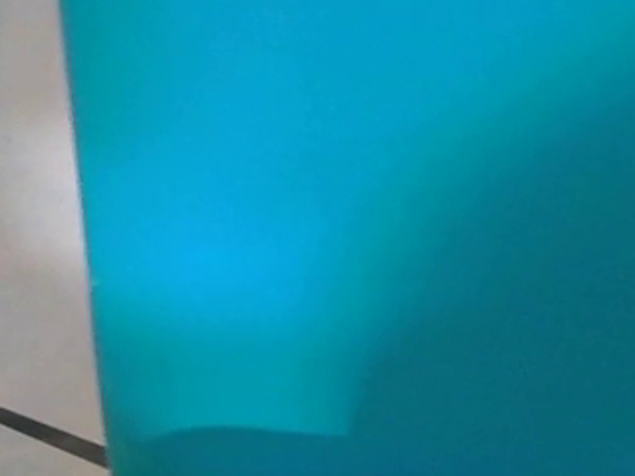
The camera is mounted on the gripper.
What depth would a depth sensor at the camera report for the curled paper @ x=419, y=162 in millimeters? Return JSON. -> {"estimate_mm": 83}
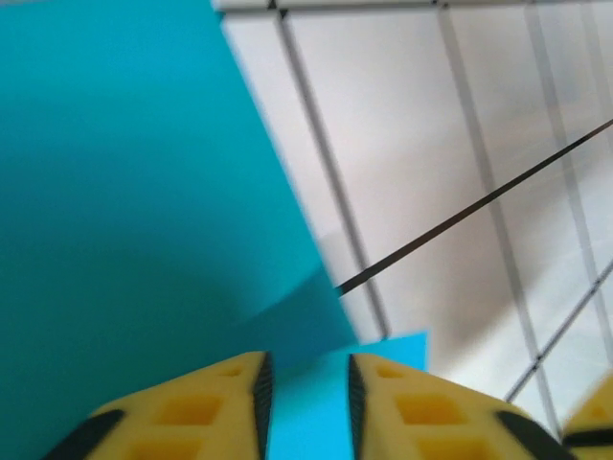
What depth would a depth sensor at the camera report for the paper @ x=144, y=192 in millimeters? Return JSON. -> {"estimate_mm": 101}
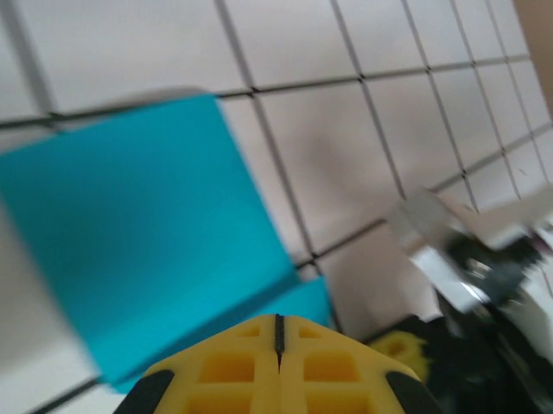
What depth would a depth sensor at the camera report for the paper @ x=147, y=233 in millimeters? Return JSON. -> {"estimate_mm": 145}
